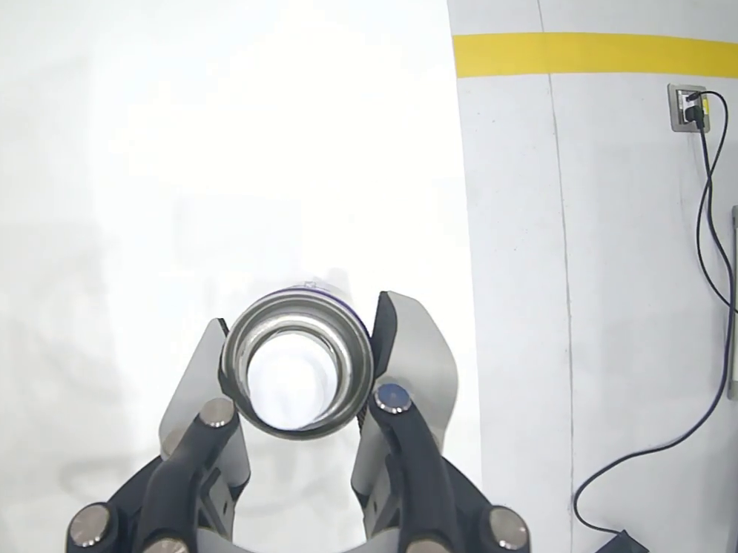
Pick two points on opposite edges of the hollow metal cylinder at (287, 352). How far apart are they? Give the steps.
Physical span ≈ 4.1 cm
Opposite edges: (245, 310), (352, 417)
Span in pixels = √((352 - 245)² + (417 - 310)²) = 151 px
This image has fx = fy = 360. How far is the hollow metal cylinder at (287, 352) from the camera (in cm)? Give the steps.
Distance = focal length × physical span / span in pixels = 360 × 4.1 / 151 = 9.8 cm
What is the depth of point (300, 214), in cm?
18.8
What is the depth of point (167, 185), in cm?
18.6
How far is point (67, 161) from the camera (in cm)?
18.4
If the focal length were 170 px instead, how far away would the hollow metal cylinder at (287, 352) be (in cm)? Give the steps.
Distance = focal length × physical span / span in pixels = 170 × 4.1 / 151 = 4.6 cm
